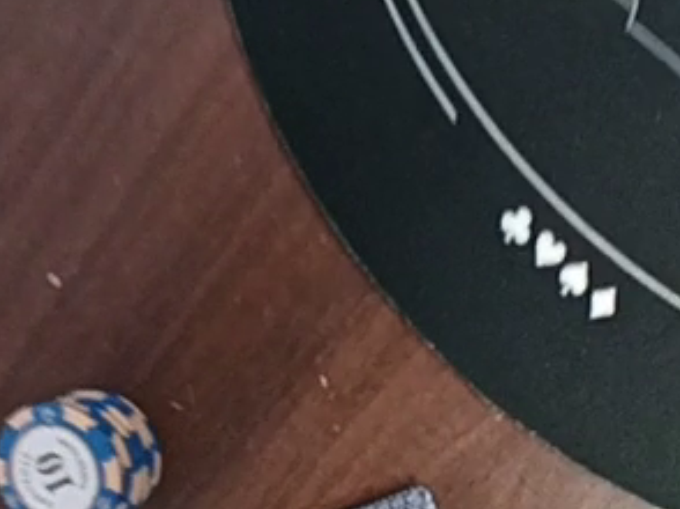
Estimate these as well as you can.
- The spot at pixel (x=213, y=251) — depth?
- 9.0in or so.
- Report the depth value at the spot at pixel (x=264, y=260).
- It's about 8.9in away.
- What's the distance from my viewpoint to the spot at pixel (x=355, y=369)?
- Its depth is about 8.7in.
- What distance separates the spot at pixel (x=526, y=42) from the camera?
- Estimated at 8.5in.
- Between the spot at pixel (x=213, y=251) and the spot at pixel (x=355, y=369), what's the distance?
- It's about 2.1in.
